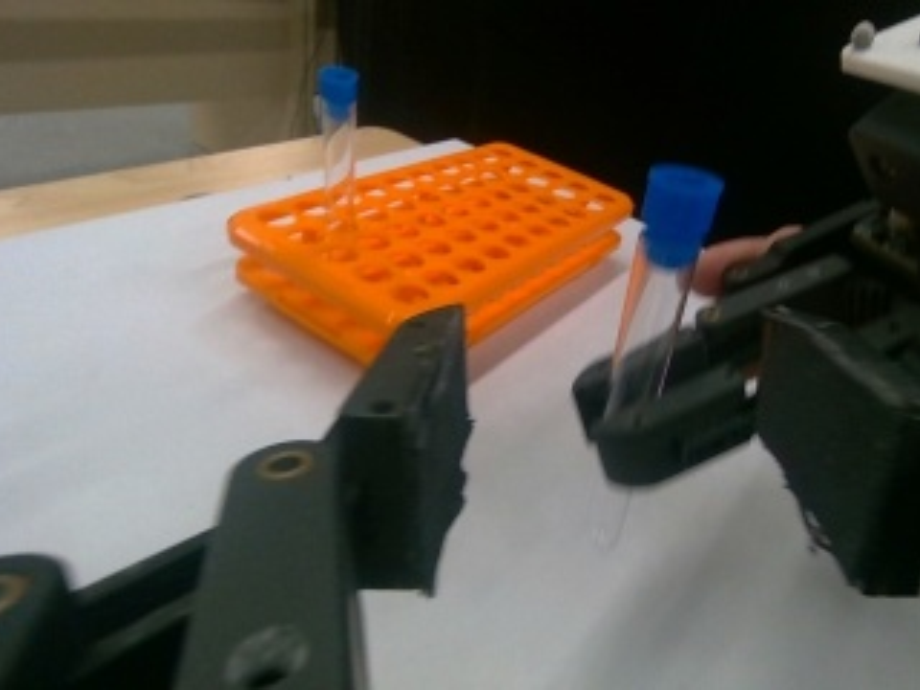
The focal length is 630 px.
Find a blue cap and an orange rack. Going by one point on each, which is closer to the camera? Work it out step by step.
Blue cap: pixel (679, 188), depth ~ 13.0 cm
Orange rack: pixel (478, 225), depth ~ 36.3 cm
Comparison: 13.0 < 36.3
Closer to the camera: blue cap
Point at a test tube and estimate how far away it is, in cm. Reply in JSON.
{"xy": [337, 79], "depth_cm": 27.2}
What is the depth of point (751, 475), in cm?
30.7
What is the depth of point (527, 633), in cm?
21.6
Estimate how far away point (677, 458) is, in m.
0.160
